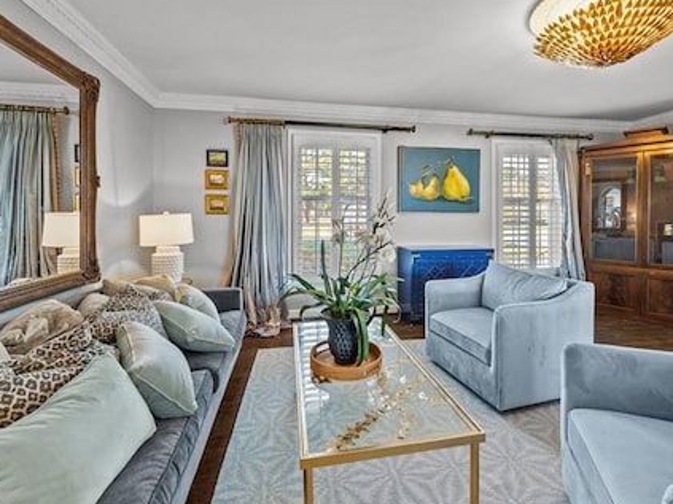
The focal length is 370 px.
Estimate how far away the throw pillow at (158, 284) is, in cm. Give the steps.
Edges: (136, 279), (179, 298)
Actual span ≈ 32.2 cm
Span in the image = √((179 − 136)² + (298 − 279)²) = 47 px
Distance = focal length × actual span ÷ span in the image = 370 × 32.2 ÷ 47 = 253.5 cm
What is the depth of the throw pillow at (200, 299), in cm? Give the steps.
Edges: (176, 290), (217, 309)
Actual span ≈ 29.6 cm
Span in the image = √((217 − 176)² + (309 − 290)²) = 45 px
Distance = focal length × actual span ÷ span in the image = 370 × 29.6 ÷ 45 = 243.4 cm
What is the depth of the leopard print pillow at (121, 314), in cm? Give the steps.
Edges: (84, 324), (162, 324)
Actual span ≈ 39.8 cm
Span in the image = 162 − 84 = 78 px
Distance = focal length × actual span ÷ span in the image = 370 × 39.8 ÷ 78 = 188.8 cm
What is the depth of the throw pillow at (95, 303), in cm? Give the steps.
Edges: (80, 314), (102, 293)
Actual span ≈ 17.0 cm
Span in the image = √((102 − 80)² + (314 − 293)²) = 30 px
Distance = focal length × actual span ÷ span in the image = 370 × 17.0 ÷ 30 = 209.7 cm
